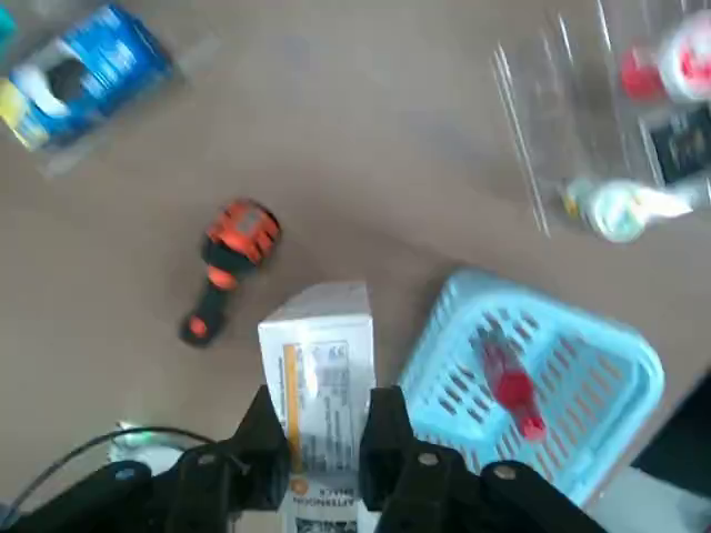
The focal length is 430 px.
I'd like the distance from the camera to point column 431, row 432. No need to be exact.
66cm.
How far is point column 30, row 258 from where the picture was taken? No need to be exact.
61cm.
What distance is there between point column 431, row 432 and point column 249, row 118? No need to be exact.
52cm.
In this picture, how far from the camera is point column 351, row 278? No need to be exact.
60cm.
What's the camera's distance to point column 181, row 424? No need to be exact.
69cm.
